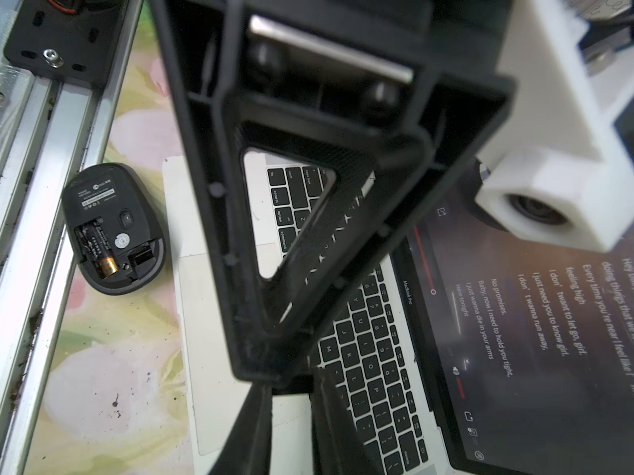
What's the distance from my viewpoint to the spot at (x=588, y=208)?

Roughly 9 centimeters

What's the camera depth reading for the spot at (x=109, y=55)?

Roughly 22 centimeters

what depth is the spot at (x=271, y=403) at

Roughly 8 centimeters

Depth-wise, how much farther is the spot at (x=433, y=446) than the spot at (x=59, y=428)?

Roughly 10 centimeters

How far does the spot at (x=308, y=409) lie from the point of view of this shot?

Roughly 8 centimeters

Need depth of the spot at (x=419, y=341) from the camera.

Roughly 28 centimeters

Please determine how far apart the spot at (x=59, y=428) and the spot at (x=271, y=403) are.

Roughly 20 centimeters

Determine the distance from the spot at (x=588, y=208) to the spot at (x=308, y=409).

Roughly 10 centimeters

